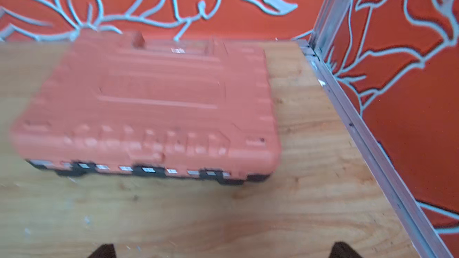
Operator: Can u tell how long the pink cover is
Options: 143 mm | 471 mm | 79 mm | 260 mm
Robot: 260 mm
